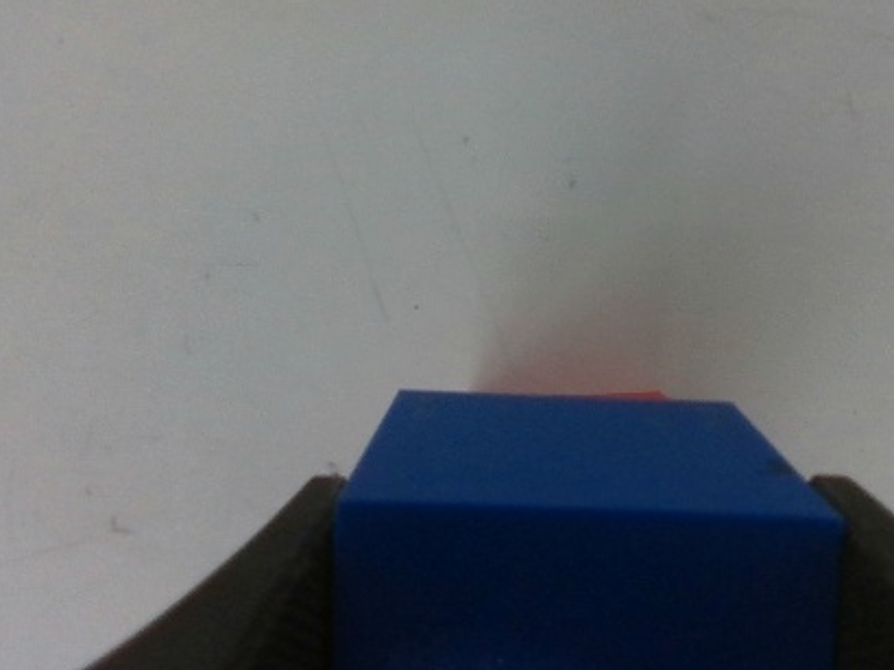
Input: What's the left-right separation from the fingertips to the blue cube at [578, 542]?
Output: Close to 0.1 centimeters right.
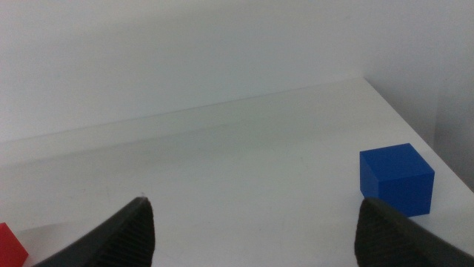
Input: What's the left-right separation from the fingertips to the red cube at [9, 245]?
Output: Close to 24.4 centimeters left.
